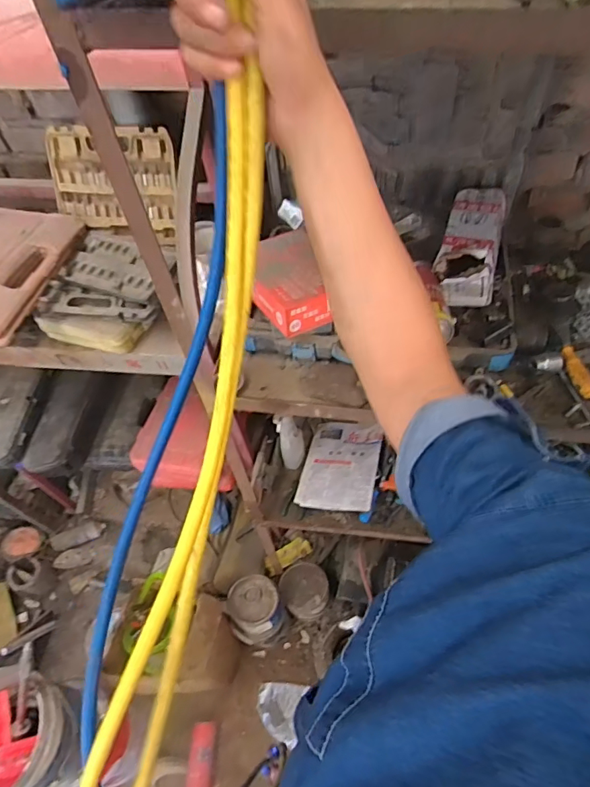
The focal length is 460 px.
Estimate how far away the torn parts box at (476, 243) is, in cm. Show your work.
Opposite edges: (479, 188), (458, 308)
Actual span ≈ 22.5 cm
Span in the image = sqrt((479 - 458)^2 + (308 - 188)^2) = 122 px
Distance = focal length * actual span / span in the image = 460 * 22.5 / 122 = 84.8 cm
